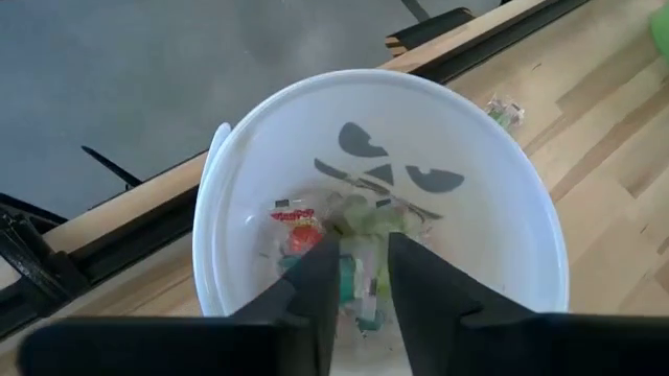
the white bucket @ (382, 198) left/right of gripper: right
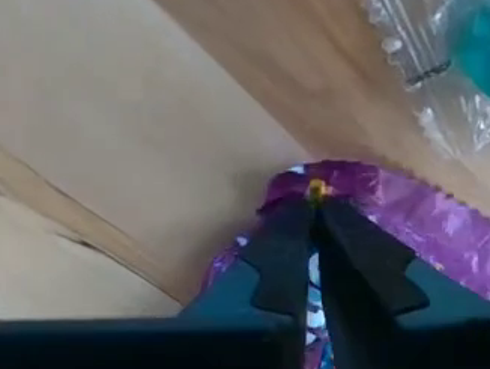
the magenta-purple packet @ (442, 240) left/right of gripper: right
